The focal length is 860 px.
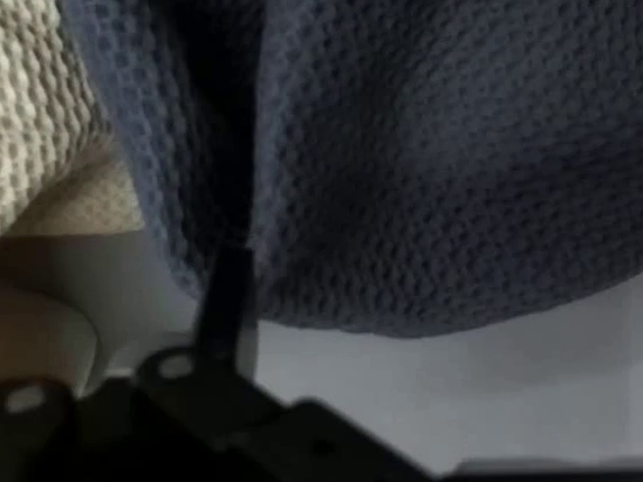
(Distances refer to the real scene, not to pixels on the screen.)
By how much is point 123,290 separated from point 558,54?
177 mm

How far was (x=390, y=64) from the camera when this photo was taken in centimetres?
20.5

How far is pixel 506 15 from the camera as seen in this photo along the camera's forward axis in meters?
0.205

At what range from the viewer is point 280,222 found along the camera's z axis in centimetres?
20.2

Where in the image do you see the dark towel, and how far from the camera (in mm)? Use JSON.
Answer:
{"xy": [467, 50], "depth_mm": 208}

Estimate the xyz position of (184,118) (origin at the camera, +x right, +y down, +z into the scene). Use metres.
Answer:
(-0.031, -0.027, 0.191)

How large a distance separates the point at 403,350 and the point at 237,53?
152 mm

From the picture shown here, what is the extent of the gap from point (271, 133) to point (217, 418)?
0.334ft

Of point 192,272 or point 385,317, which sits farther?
point 385,317

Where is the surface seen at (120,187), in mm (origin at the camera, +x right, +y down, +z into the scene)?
(-65, -17, 275)

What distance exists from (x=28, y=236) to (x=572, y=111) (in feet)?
0.612

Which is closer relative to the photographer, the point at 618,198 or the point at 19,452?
the point at 19,452

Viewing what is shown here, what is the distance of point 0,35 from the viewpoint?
0.734 feet

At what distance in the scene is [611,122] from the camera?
21.8 centimetres

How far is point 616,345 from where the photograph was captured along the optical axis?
12.34 inches

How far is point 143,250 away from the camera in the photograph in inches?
11.91

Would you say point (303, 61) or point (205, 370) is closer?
point (205, 370)

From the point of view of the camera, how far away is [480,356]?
0.322 m
